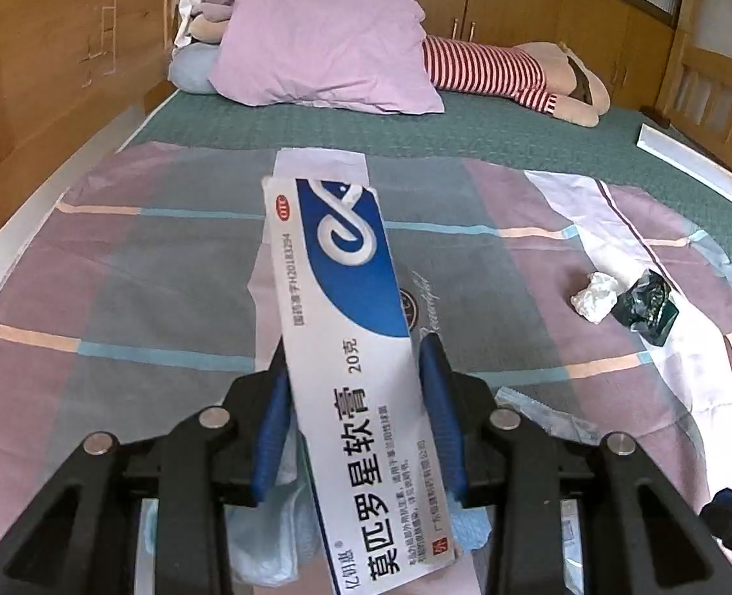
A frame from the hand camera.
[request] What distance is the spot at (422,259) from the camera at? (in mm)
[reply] 409
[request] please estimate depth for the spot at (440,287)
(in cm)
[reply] 38.1
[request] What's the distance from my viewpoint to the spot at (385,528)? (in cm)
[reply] 9.7
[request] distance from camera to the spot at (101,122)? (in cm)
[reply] 50.3
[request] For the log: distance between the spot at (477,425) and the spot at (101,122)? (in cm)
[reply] 70.0
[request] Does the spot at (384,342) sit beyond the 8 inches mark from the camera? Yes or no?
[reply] no
